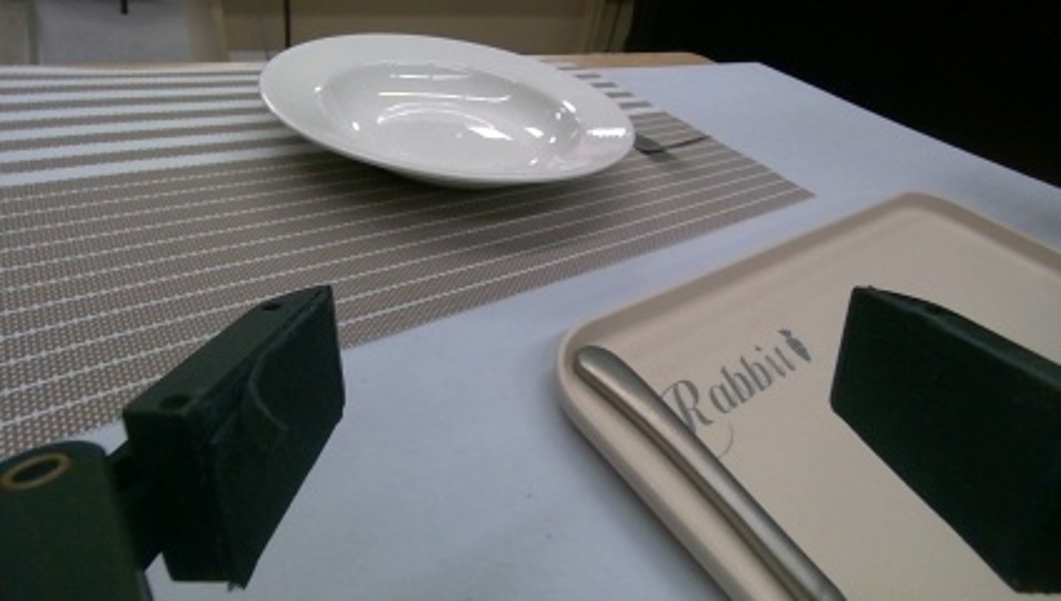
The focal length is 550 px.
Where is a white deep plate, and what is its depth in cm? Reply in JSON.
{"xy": [451, 111], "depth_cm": 36.4}
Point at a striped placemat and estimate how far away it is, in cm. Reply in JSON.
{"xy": [181, 214], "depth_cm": 24.0}
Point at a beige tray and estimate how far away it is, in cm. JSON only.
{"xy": [914, 246], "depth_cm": 35.0}
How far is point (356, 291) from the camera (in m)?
0.22
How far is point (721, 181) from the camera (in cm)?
38.1
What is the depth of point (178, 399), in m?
0.06
